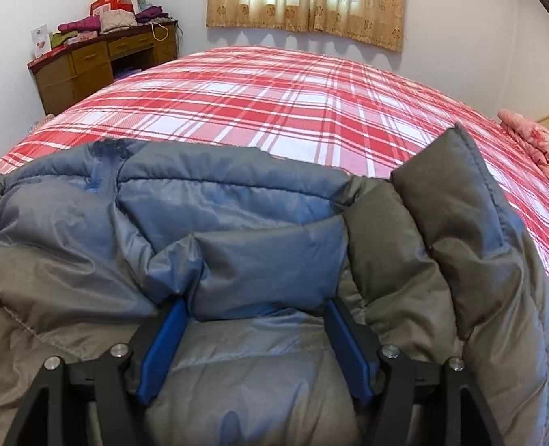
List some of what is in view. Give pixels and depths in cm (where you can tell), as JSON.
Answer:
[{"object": "pink pillow", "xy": [543, 152]}, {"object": "jacket", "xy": [219, 221], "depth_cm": 10.8}]

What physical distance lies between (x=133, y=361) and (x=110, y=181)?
10.1 centimetres

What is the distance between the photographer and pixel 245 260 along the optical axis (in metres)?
0.10

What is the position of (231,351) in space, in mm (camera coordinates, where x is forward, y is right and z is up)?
(86, -16, -49)

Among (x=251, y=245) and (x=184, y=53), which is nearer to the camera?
(x=251, y=245)

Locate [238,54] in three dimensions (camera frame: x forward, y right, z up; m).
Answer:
(0.703, -0.107, 0.572)

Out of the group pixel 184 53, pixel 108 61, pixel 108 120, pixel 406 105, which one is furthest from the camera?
pixel 184 53

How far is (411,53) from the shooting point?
130.8 centimetres

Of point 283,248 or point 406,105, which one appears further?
point 406,105

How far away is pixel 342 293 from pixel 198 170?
0.297 feet

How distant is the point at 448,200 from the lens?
95 millimetres

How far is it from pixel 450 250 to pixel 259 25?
79.53 inches

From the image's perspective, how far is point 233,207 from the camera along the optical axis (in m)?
0.11

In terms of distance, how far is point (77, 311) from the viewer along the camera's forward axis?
8.2cm

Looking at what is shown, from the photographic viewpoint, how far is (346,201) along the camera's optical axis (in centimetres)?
12.8

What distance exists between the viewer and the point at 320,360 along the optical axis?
0.09m

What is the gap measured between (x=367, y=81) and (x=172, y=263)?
2.226 feet

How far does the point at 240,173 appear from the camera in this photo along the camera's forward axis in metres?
0.12
